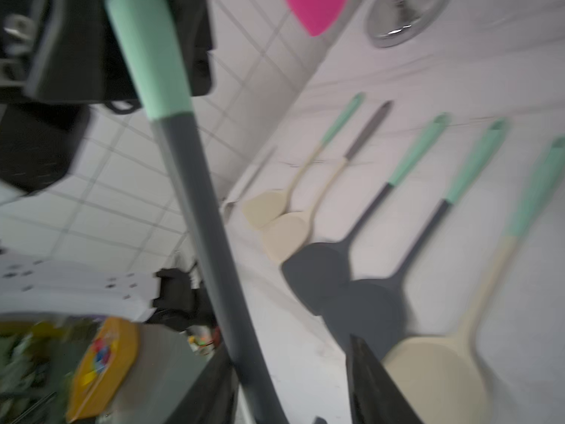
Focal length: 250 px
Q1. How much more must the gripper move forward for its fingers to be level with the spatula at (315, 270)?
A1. The spatula at (315, 270): 24.0 centimeters.

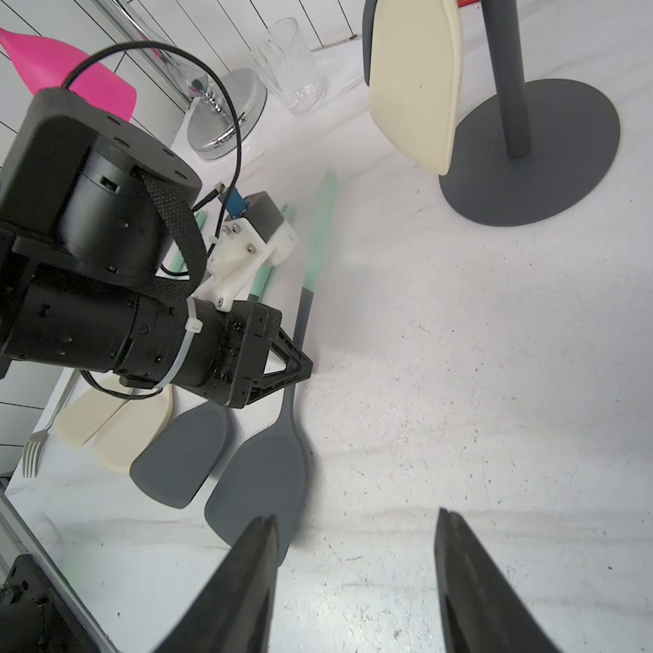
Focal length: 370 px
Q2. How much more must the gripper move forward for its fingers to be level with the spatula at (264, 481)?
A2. The spatula at (264, 481): 16.1 centimeters.

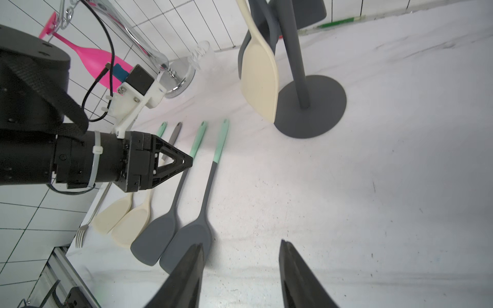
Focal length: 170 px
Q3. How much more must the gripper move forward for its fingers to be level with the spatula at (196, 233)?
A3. The spatula at (196, 233): 17.0 centimeters.

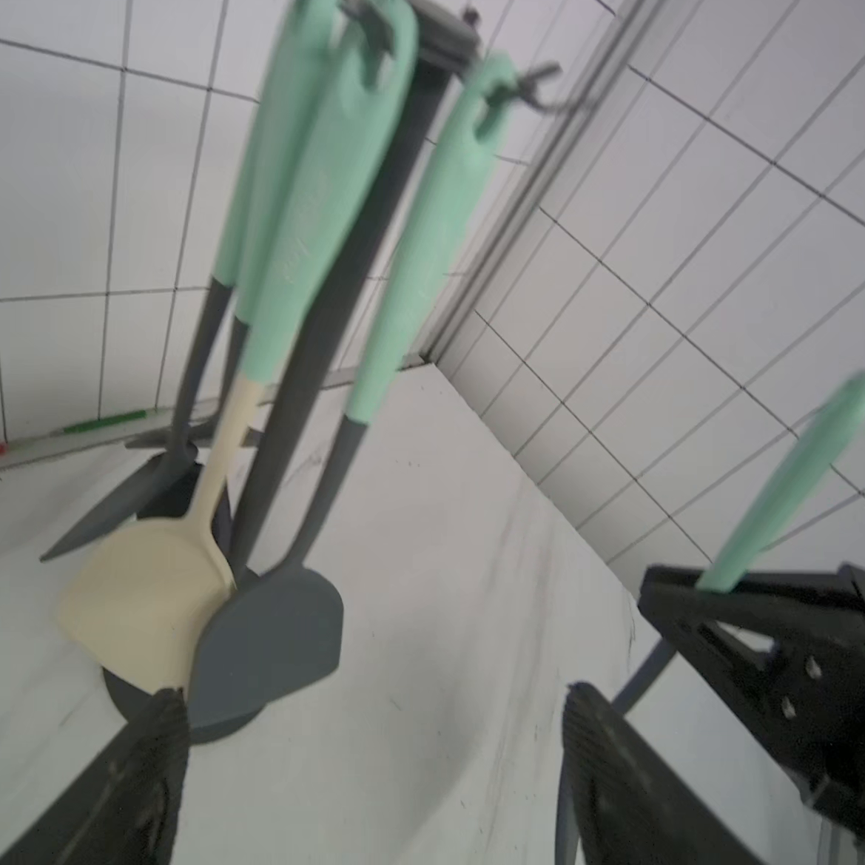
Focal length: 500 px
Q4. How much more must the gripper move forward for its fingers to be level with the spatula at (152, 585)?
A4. The spatula at (152, 585): 13.9 centimeters.

